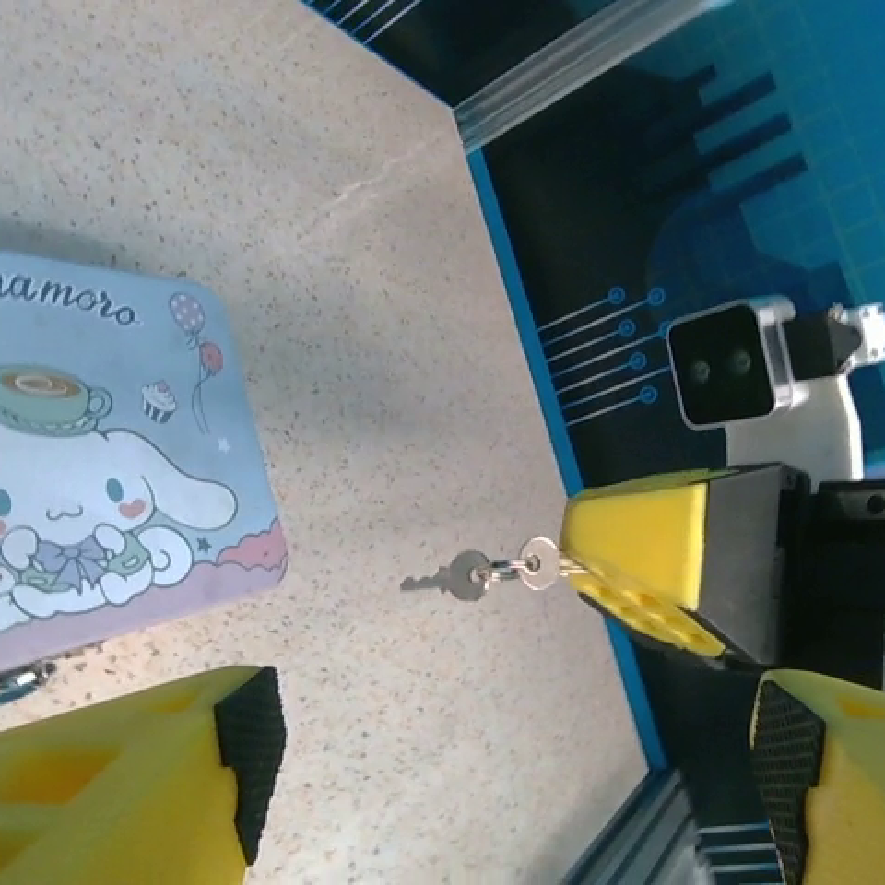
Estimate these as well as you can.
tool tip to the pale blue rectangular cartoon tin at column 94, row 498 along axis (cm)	13
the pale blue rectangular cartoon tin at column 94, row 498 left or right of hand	left
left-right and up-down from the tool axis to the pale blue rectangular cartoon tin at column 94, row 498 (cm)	left 13, down 5
